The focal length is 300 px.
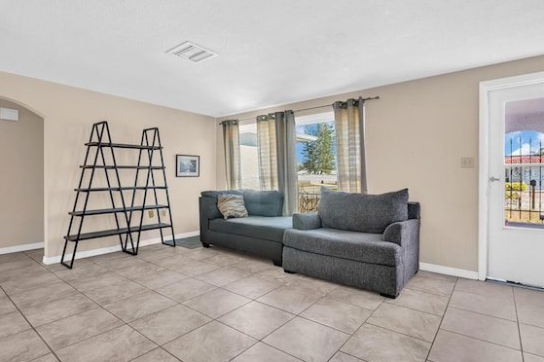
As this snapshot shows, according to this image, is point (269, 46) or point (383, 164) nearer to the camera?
point (269, 46)

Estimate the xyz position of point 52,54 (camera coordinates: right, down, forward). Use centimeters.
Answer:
(-215, -124, 294)

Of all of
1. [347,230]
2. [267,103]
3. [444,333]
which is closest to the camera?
[444,333]

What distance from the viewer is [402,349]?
188 centimetres

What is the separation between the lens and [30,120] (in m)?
4.53

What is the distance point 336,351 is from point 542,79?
3.23 m

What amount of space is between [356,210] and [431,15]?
2.00m

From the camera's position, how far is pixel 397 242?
2809mm

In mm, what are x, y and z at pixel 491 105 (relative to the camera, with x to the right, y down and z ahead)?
(2352, -803, 3268)

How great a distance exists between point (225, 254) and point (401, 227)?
2405 millimetres

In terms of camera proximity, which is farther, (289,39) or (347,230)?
(347,230)

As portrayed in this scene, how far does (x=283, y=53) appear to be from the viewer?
2957 millimetres

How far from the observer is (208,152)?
5.84 m

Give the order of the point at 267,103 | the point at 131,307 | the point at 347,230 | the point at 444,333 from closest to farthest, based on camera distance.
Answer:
1. the point at 444,333
2. the point at 131,307
3. the point at 347,230
4. the point at 267,103

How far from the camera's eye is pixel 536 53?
293 centimetres

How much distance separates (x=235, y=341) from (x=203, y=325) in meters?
0.33

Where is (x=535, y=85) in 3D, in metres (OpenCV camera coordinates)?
(2.63, -0.95, 3.06)

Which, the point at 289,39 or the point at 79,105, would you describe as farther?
the point at 79,105

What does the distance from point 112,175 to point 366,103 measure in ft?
12.3

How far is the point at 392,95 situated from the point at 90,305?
3.96m

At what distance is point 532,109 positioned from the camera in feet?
10.2

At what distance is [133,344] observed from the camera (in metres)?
1.92

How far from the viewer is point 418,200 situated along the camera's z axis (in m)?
3.62
